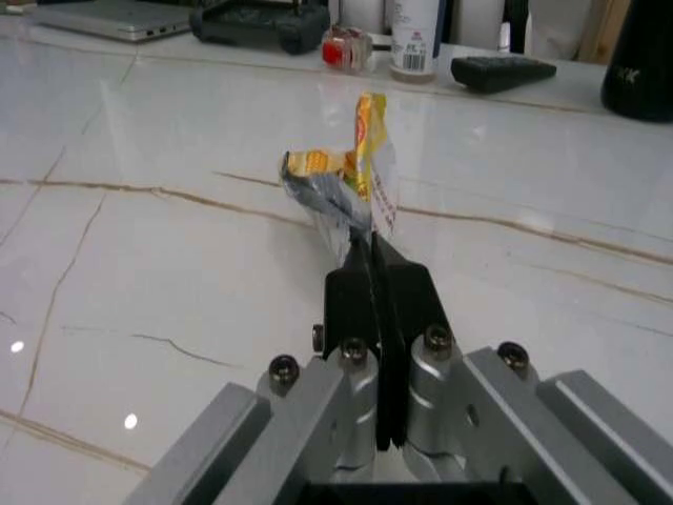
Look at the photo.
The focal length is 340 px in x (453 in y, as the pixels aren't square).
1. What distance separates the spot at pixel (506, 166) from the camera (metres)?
The camera is 0.240 m from the spot at pixel (506, 166).
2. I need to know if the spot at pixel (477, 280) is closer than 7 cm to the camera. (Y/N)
N.
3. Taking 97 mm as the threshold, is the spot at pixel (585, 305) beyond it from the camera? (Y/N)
Y.
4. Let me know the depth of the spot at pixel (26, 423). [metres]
I'd say 0.113 m.
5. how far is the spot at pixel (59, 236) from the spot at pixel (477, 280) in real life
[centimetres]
Roughly 22.0 cm.
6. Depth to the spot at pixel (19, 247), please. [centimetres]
It's 17.5 cm away.
